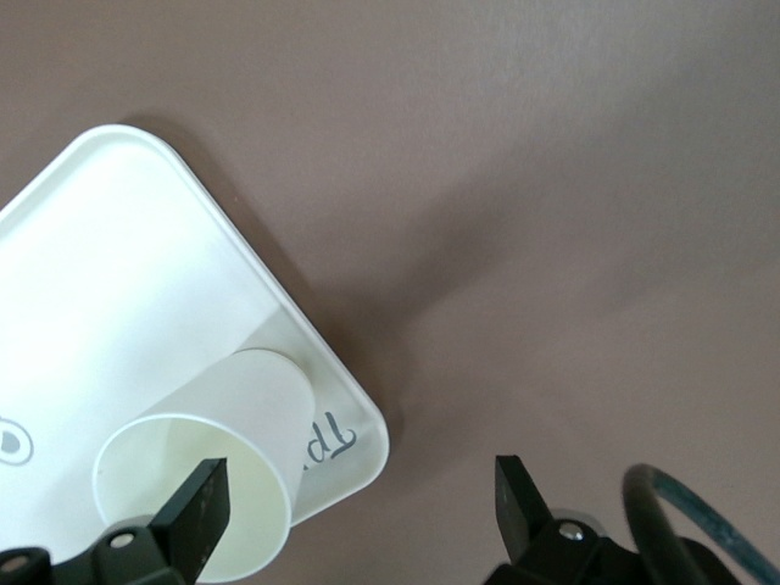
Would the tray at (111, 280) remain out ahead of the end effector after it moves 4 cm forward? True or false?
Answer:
True
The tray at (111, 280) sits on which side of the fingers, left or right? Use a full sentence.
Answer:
From the hand's current position, the tray at (111, 280) is to the left.
